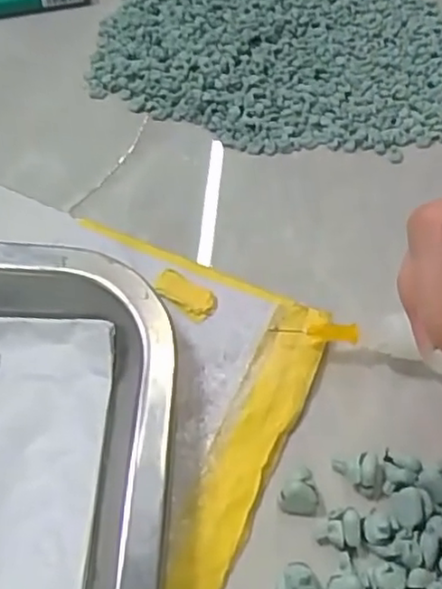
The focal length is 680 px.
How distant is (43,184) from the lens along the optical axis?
0.282 meters

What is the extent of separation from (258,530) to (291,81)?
205mm

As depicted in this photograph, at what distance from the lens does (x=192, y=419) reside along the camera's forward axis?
9.00 inches

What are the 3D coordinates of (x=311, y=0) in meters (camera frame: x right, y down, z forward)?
(0.049, -0.159, 0.352)

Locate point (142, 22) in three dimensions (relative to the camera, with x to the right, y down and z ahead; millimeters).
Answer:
(-40, -137, 331)

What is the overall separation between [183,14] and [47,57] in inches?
2.81

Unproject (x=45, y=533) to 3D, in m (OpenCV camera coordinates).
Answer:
(-0.052, 0.070, 0.208)

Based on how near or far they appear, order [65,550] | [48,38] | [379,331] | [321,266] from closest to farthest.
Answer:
[65,550]
[379,331]
[321,266]
[48,38]

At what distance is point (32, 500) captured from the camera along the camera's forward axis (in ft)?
0.697

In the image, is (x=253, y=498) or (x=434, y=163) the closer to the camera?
(x=253, y=498)

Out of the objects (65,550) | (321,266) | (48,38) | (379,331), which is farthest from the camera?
(48,38)

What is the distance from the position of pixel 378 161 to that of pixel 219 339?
4.69 inches

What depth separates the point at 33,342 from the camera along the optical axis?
237 mm

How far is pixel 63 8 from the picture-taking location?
1.136 ft

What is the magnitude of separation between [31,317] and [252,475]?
9.3 cm

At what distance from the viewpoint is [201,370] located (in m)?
0.238

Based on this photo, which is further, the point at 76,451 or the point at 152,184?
the point at 152,184

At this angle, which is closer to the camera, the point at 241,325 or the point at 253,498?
the point at 253,498

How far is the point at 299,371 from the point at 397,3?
23.4cm

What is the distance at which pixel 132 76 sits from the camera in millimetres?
314

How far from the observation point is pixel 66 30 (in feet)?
1.113

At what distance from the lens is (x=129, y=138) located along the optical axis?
300mm

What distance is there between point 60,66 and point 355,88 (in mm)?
145
